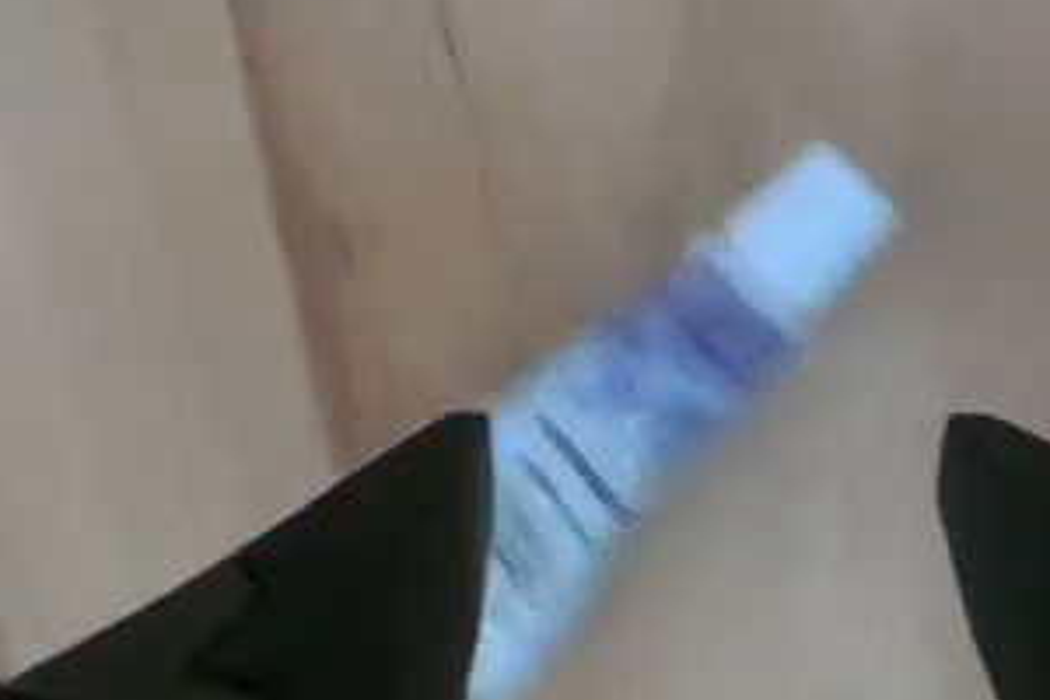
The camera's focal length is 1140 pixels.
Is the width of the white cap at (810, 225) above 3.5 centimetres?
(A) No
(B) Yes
(A) No
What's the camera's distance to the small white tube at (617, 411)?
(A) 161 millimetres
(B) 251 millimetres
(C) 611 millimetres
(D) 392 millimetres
(A) 161 millimetres
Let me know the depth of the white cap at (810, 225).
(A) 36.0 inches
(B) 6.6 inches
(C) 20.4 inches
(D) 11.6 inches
(B) 6.6 inches
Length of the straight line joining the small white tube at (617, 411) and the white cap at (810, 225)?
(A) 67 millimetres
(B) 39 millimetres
(B) 39 millimetres
